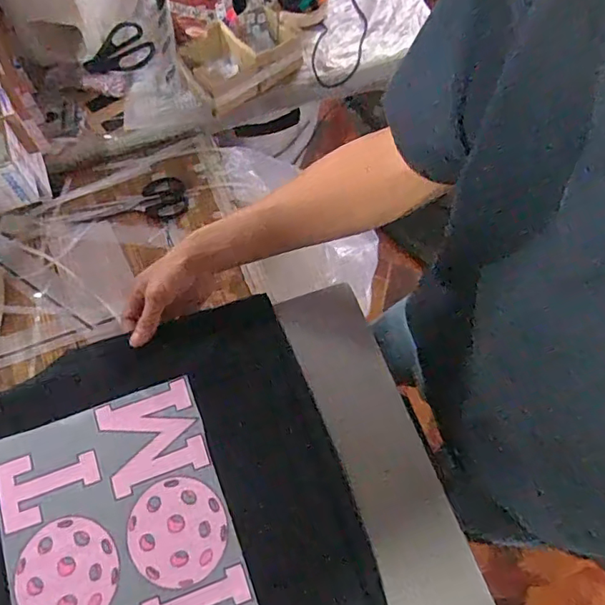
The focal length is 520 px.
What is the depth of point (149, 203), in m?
0.77
